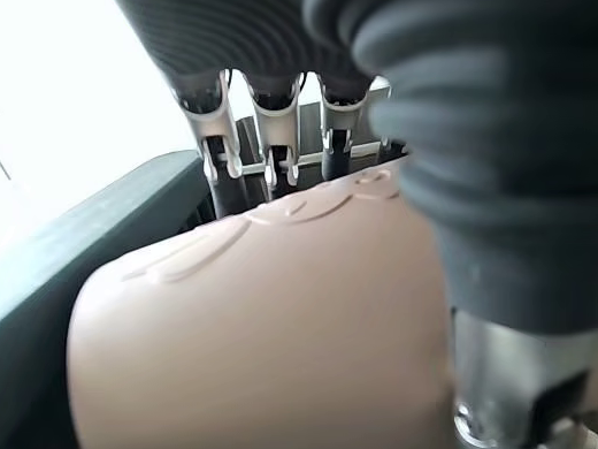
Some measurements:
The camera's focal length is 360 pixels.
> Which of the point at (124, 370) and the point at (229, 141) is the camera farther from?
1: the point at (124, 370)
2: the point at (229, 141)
2
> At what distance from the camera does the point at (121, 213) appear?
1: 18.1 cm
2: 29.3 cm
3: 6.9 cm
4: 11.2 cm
4
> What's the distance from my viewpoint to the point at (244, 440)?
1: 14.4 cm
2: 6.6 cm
2
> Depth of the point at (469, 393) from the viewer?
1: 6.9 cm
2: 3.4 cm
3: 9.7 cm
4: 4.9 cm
1
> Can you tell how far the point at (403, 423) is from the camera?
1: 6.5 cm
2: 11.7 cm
1
